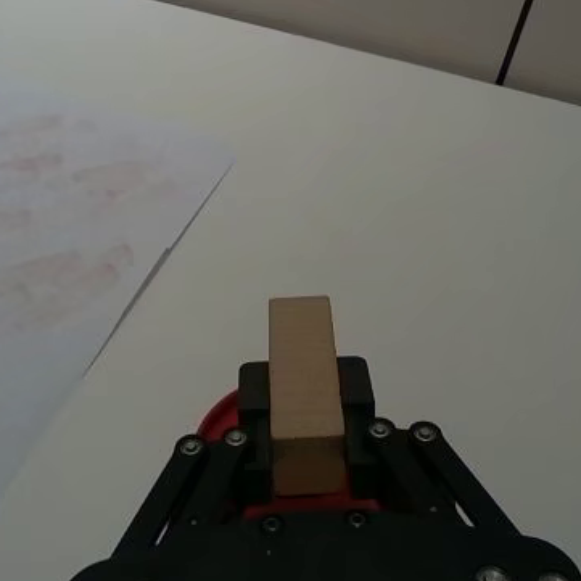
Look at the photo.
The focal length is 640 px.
How long is the small tan wooden block please, in inches? No need to be exact.

2

Would a 1.3 in slot accommodate the small tan wooden block widthwise?

yes

